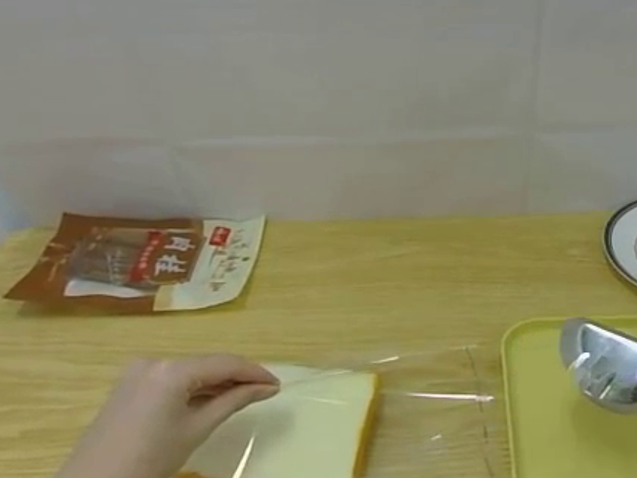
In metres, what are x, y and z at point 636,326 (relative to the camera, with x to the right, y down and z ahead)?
(0.255, 0.079, 0.541)

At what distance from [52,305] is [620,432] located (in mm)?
484

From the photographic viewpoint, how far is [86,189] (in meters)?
0.739

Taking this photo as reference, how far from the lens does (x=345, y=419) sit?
49.9 centimetres

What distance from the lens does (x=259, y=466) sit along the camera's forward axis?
0.482 m

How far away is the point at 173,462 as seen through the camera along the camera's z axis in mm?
425

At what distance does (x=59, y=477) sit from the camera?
405 millimetres

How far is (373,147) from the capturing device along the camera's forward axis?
2.132 ft

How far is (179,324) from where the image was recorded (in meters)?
0.641

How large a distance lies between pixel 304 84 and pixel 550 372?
0.328 meters

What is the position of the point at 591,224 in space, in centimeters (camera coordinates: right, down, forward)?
(26.4, -1.4, 65.6)

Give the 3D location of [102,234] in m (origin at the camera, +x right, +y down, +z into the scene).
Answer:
(-0.198, -0.007, 0.734)

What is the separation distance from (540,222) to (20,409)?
462 millimetres

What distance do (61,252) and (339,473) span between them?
0.381 meters

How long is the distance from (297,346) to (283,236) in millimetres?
163

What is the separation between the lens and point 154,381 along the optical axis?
1.338 feet

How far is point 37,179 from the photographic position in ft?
2.398
